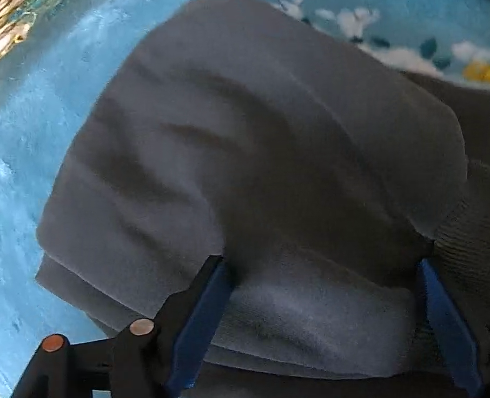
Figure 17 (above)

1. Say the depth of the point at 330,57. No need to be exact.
~12cm.
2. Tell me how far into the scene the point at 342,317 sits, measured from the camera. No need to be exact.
~10cm.
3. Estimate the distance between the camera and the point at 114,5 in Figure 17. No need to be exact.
~29cm.
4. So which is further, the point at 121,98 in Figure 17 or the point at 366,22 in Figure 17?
The point at 366,22 in Figure 17.
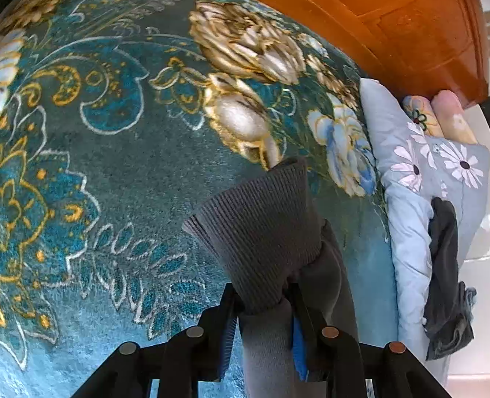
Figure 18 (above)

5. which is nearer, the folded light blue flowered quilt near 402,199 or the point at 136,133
The point at 136,133.
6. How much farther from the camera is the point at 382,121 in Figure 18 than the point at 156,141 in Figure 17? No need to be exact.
23cm.
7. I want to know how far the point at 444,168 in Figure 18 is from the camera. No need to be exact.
~54cm.
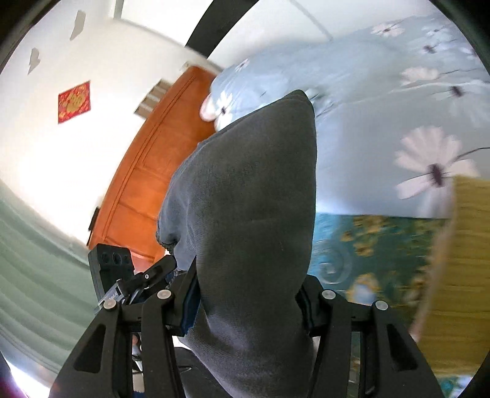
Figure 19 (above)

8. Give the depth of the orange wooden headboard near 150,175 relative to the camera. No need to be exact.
~117cm.
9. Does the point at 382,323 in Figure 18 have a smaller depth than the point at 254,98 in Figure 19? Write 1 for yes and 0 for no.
1
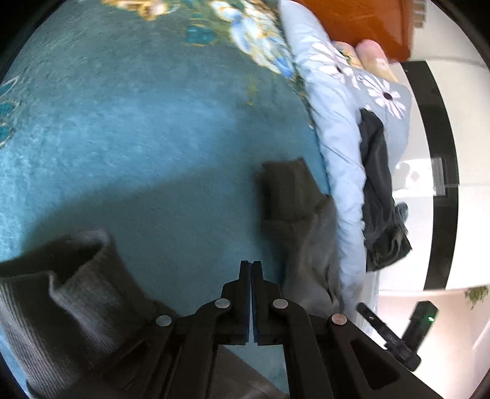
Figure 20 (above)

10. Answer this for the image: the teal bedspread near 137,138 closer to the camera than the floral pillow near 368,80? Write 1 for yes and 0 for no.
1
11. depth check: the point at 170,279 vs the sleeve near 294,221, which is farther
The sleeve near 294,221.
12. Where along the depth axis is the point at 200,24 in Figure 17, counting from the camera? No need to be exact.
~15cm.
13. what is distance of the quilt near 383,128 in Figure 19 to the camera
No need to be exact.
~31cm.
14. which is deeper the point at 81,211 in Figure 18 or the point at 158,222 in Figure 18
The point at 158,222 in Figure 18.
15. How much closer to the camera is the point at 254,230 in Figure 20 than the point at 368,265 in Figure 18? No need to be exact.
14cm.
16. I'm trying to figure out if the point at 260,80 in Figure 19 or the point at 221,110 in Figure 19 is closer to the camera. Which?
The point at 260,80 in Figure 19.
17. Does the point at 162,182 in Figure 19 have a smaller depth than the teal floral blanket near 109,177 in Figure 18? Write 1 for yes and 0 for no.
0
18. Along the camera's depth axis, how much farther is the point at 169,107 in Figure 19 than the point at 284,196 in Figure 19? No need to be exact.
~111cm.
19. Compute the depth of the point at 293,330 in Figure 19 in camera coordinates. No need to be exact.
~7cm.
